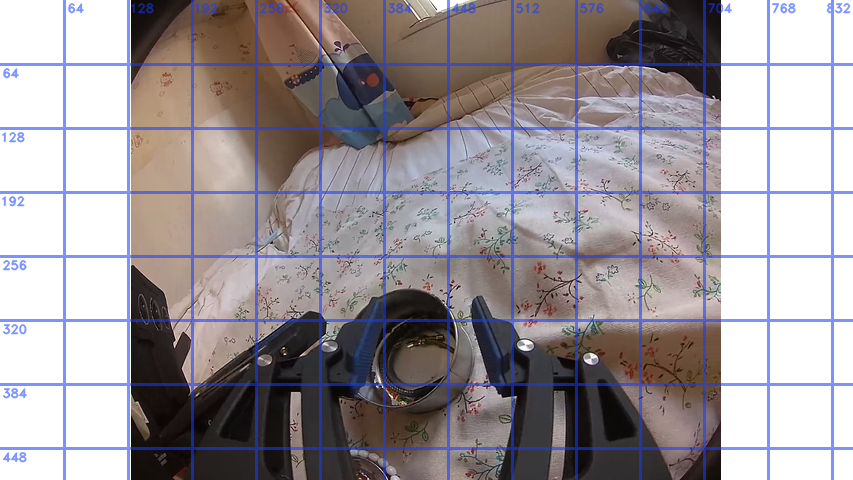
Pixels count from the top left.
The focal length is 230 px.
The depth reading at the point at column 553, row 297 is 5.8 inches.
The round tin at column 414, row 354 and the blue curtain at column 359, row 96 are 34.6 inches apart.
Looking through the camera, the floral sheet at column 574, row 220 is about 6.9 inches away.
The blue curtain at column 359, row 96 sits 27.5 inches from the camera.
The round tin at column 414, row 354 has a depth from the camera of 7.5 inches.
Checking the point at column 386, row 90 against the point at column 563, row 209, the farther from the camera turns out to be the point at column 386, row 90.
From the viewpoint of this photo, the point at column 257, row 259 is 19.0 inches away.
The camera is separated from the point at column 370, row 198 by 21.1 inches.
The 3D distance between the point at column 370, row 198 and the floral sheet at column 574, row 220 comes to 18.2 inches.
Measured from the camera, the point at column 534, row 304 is 6.4 inches away.
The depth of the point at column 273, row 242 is 22.4 inches.
